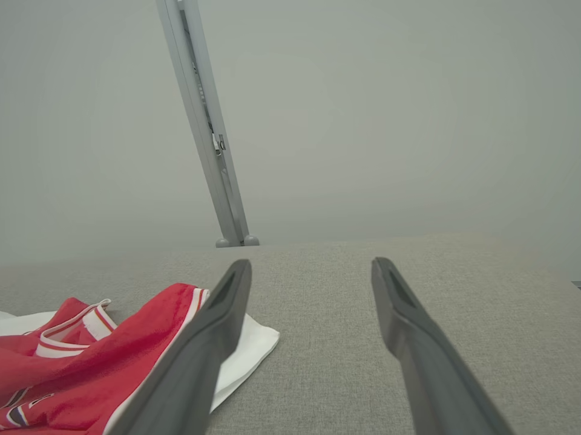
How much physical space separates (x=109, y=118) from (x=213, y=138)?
0.236 metres

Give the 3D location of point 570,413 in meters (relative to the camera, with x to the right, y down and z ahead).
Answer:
(0.207, 0.145, 0.192)

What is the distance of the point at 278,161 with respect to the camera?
71.4cm

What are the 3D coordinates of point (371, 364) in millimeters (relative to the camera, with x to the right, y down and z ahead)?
(71, 129, 250)

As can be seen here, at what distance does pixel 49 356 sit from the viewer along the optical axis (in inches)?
10.61

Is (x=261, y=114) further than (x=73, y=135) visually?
No

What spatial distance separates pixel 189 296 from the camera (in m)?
0.316

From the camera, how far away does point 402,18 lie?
1.840 feet

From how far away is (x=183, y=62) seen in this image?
2.129 feet

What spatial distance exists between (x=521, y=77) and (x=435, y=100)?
0.161 meters

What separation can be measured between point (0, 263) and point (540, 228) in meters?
1.545

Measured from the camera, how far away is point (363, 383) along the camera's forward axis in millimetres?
234

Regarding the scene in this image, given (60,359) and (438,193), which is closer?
(60,359)

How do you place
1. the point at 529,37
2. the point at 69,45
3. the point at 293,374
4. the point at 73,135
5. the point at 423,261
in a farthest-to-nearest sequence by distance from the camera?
the point at 73,135
the point at 69,45
the point at 529,37
the point at 423,261
the point at 293,374

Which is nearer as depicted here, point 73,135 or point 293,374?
point 293,374

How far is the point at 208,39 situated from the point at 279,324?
584 millimetres

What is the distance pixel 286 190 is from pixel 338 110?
21.7cm

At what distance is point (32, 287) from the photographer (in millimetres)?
456

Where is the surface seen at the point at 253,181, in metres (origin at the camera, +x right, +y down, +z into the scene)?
(-0.091, -0.086, 0.744)

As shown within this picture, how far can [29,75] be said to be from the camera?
69.3cm

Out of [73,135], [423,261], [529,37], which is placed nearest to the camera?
[423,261]

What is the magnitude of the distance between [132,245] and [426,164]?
2.607 ft

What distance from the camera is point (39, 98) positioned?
714mm
